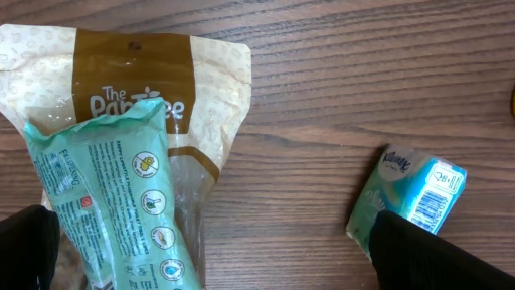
**Question:** In a mirrored, selfie-style preview of this shot, which way from the barcode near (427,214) is the green packet near (102,163): right or left?
**Answer:** right

**Question:** After a horizontal flip of the picture, which one should I tell a viewer is the rightmost, the green packet near (102,163) or the barcode?
**Answer:** the green packet

**Question:** From the wrist camera's view, which side of the teal pack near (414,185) faces toward the gripper: right or left?
**Answer:** left

